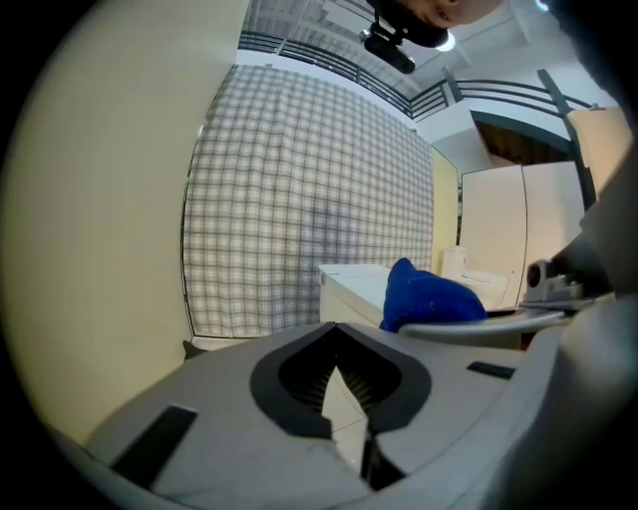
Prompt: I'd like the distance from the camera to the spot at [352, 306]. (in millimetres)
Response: It's about 423 mm away.

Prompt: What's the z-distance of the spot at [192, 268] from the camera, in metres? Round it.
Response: 0.59 m from the camera.

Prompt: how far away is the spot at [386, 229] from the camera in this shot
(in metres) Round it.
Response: The camera is 1.01 m from the spot at [386, 229].

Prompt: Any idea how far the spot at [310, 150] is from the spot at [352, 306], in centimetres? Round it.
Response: approx 80 cm

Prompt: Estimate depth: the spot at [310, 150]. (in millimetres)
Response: Depth: 724 mm.

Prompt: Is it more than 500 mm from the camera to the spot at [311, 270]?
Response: Yes

